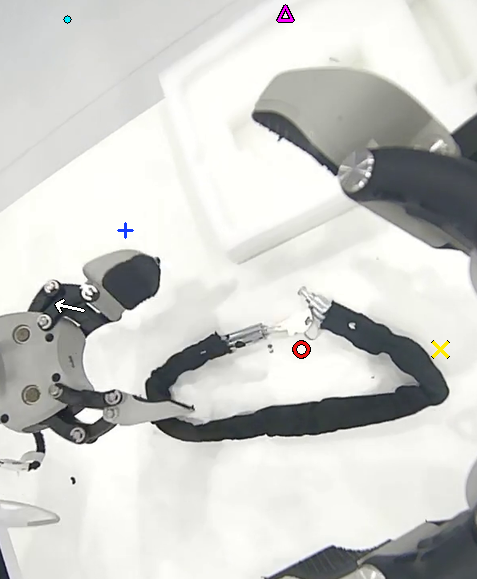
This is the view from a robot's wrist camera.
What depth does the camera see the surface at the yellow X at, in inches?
~13.5 inches.
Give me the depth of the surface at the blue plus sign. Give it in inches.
~18.9 inches.
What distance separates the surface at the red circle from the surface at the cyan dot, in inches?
~64.1 inches.
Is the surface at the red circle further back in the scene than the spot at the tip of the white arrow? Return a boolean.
True
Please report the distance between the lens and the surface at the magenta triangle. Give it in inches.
~15.9 inches.
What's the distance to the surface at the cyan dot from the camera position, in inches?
~58.0 inches.
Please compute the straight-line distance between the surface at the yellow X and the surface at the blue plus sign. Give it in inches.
~14.6 inches.
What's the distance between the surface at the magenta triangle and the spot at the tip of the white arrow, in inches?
~13.9 inches.
